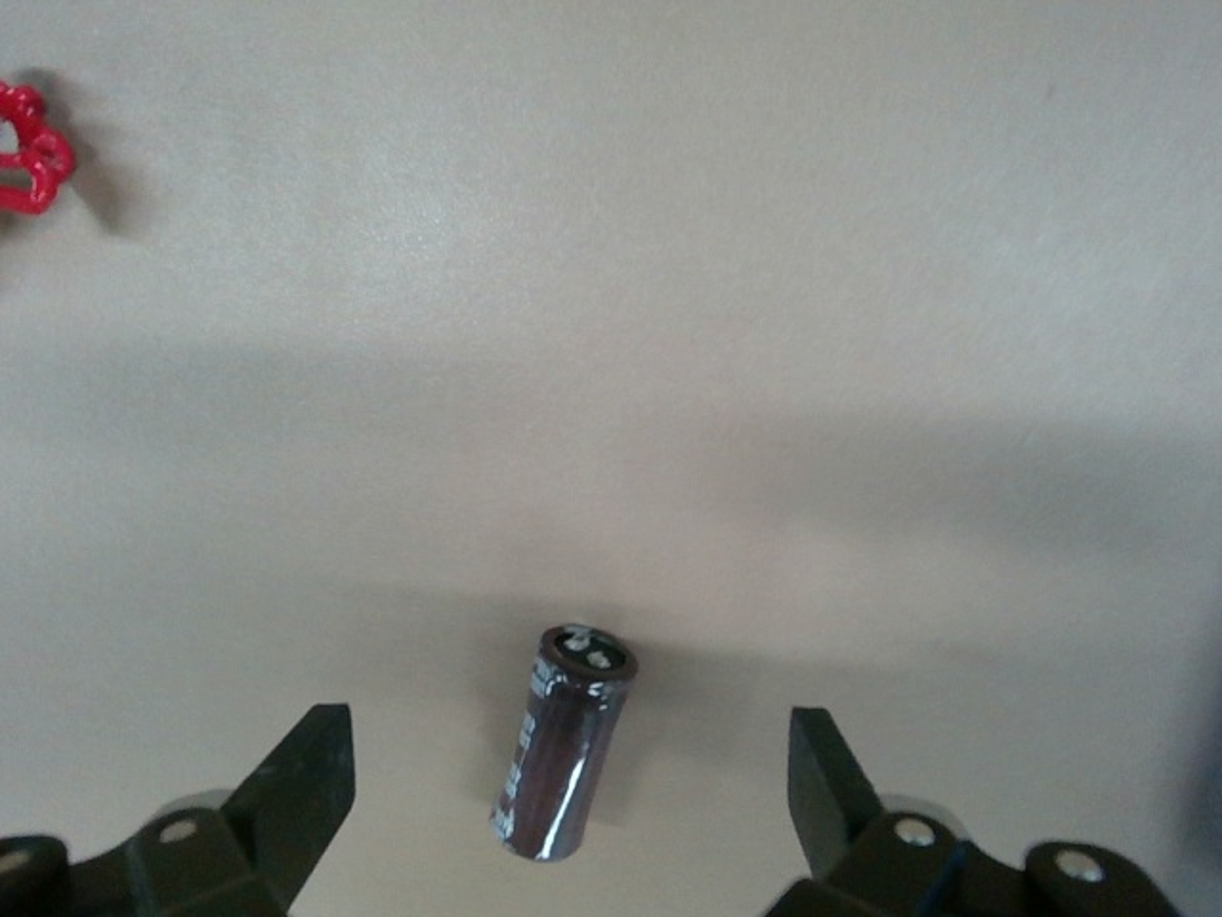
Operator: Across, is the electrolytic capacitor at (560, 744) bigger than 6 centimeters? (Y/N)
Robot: N
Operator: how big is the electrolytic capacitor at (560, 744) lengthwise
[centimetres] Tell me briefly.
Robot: I make the electrolytic capacitor at (560, 744) about 6.6 centimeters.
